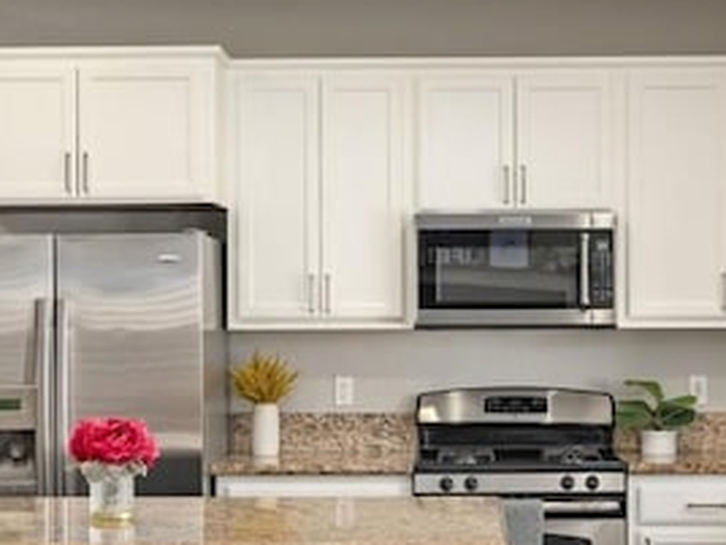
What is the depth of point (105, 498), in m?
3.934
